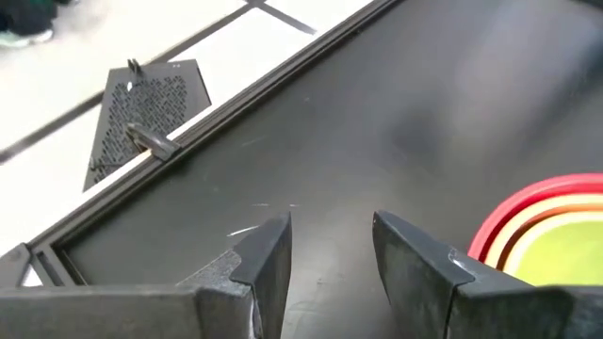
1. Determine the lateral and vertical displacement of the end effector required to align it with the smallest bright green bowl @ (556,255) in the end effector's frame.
right 17 cm and down 7 cm
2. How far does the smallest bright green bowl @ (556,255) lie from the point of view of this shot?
roughly 21 cm
